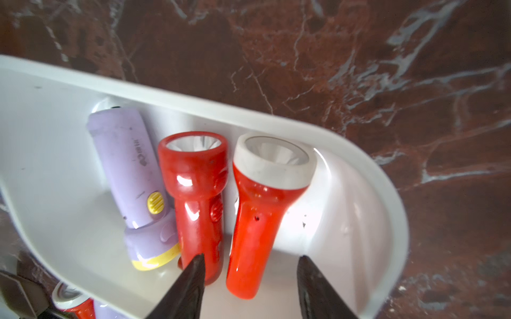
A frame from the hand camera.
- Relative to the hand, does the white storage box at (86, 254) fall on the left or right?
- Left.
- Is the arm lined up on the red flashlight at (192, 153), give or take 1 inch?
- No.
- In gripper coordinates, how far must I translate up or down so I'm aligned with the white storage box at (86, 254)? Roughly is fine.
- Down 6 centimetres.
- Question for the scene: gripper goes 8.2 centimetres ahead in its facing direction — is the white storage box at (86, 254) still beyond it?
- No.
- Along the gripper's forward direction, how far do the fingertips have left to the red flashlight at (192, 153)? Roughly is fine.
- 4 centimetres.
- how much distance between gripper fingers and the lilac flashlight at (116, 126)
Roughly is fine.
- 13 centimetres.
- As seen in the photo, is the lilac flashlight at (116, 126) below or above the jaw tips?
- Above.
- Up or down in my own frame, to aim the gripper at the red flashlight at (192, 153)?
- Up.
